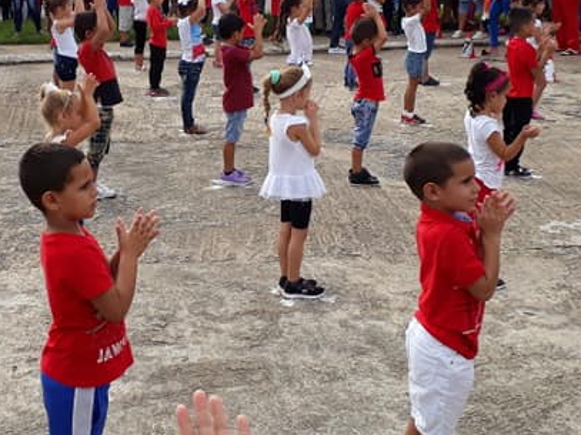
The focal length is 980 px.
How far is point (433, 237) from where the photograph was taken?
3.89 m

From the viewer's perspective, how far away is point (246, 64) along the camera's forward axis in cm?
884

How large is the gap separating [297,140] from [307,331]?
3.85ft

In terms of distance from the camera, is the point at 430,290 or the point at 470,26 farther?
the point at 470,26

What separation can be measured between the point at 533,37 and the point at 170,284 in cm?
414

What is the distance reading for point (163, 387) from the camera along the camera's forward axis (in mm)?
5218

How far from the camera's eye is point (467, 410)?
512 centimetres

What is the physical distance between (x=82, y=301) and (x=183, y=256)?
3.49m

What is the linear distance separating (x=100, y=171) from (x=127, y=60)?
6174 mm

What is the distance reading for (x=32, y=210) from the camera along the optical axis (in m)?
7.95

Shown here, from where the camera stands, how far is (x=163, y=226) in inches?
309

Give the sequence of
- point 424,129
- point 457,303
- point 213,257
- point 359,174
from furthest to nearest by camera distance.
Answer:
point 424,129, point 359,174, point 213,257, point 457,303

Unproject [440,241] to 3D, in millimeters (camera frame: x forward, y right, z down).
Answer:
(3848, 554, 85)

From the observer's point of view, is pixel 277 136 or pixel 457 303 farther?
pixel 277 136

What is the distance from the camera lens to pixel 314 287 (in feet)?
21.3

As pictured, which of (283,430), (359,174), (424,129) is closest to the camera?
(283,430)

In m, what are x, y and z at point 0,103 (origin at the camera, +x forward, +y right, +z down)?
(11.97, -3.64, -1.43)

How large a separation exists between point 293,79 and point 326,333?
62.2 inches

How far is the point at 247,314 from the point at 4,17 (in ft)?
46.6

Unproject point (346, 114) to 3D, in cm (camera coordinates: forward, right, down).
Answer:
(1167, 64, -121)

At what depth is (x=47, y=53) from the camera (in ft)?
49.6

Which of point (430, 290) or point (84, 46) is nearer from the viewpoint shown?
point (430, 290)

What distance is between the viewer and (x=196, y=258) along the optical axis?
7.10m
